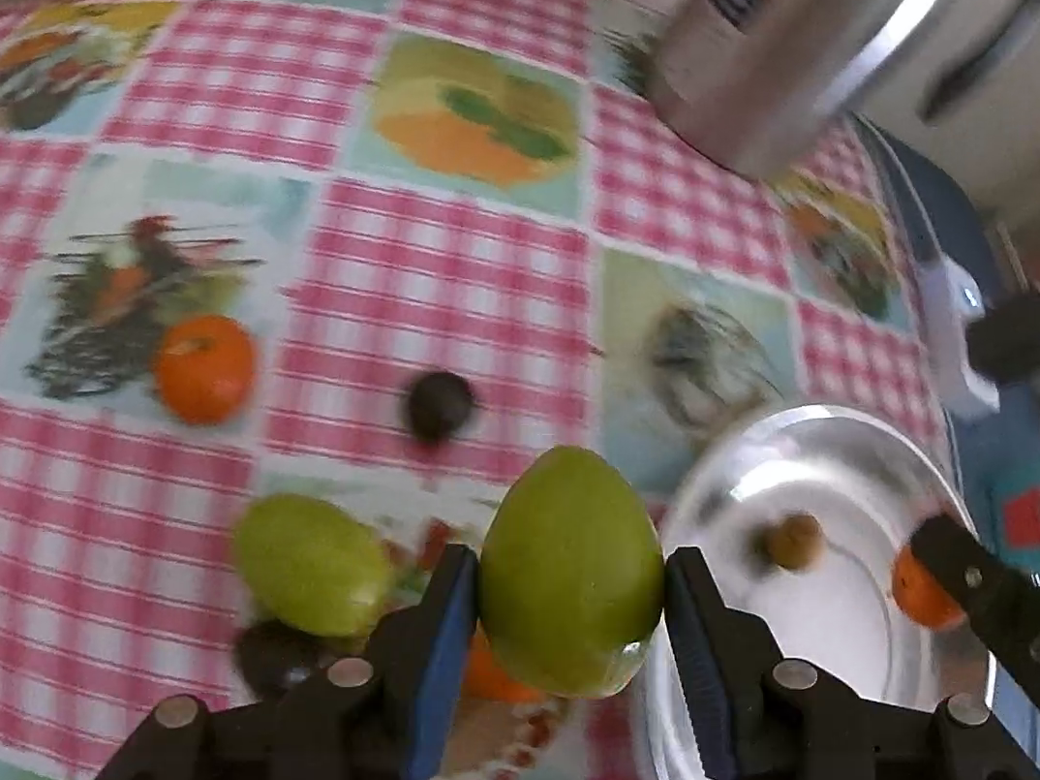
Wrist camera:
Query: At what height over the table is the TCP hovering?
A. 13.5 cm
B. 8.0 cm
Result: B
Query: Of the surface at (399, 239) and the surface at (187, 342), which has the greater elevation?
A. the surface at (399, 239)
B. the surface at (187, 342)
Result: B
